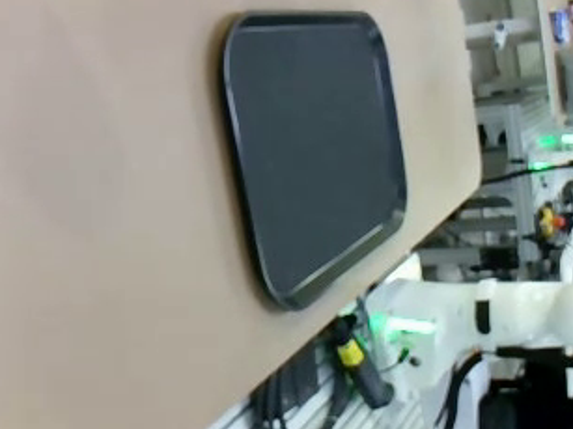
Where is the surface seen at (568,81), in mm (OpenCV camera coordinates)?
(1023, -500, 2321)

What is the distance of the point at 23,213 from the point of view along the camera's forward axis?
1.228 ft

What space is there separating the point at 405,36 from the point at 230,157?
45.8 cm

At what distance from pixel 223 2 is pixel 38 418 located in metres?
0.355

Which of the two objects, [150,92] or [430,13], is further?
[430,13]

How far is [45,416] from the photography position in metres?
0.375

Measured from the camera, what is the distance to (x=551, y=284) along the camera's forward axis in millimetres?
1035

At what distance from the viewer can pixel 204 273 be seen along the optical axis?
1.691 feet

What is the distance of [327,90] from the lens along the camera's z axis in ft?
2.278

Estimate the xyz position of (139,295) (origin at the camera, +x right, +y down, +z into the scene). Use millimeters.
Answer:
(-100, 54, 453)

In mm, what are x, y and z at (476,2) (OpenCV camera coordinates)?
(1209, -1390, 4168)

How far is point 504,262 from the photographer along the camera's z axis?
8.344 ft

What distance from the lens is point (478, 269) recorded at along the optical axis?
103.17 inches

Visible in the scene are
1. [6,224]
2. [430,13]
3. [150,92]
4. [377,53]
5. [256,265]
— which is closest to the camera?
[6,224]

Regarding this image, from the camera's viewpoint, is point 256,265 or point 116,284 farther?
point 256,265

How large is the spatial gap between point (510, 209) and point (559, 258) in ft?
0.971

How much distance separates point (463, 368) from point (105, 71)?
3.164 feet

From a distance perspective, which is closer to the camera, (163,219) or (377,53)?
(163,219)

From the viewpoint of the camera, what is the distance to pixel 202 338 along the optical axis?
1.664 ft

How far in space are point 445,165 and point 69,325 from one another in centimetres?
73.4

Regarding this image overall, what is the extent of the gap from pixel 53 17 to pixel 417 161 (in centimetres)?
60.7

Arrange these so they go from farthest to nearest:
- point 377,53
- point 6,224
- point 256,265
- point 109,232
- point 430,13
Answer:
point 430,13 → point 377,53 → point 256,265 → point 109,232 → point 6,224

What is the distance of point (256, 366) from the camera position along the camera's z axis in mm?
563
